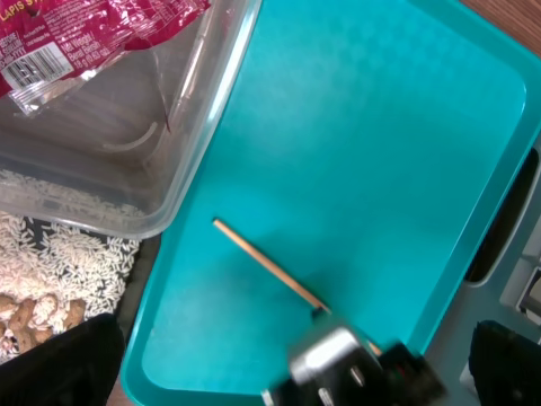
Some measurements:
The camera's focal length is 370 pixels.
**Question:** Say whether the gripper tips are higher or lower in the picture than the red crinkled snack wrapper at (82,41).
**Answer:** Lower.

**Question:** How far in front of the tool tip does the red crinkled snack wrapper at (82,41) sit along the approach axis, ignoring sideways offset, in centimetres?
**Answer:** 15.6

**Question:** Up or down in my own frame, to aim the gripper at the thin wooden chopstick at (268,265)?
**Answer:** down

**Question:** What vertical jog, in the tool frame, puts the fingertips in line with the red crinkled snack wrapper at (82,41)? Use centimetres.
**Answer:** up: 6.5

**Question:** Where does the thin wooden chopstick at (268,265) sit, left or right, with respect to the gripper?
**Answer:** left

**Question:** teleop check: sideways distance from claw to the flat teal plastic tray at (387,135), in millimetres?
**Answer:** right: 79

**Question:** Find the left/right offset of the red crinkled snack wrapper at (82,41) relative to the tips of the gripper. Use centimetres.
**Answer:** left: 12.2

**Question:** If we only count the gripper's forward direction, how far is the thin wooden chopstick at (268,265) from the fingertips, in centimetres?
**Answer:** 19.5

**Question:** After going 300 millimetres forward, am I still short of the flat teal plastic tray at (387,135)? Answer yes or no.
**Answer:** No.

